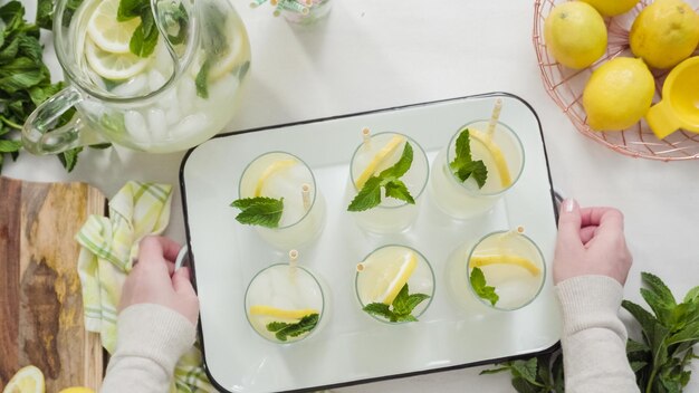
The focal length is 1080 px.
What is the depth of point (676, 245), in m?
1.10
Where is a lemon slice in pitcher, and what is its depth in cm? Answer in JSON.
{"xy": [113, 63], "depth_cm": 96.4}
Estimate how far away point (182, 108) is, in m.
0.98
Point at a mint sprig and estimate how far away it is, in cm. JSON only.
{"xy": [386, 184], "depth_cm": 98.5}
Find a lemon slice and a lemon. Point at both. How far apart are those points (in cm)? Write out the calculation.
Lemon slice: pixel (281, 312), depth: about 99.6 cm
Lemon: pixel (618, 94), depth: about 104.2 cm
Gap in the image plane: about 38.1 cm
Depth gap = 104.2 - 99.6 = 4.6 cm
Distance = sqrt(gap in the image plane^2 + depth gap^2) = sqrt(38.1^2 + 4.6^2) = 38.4 cm
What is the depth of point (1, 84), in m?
1.08
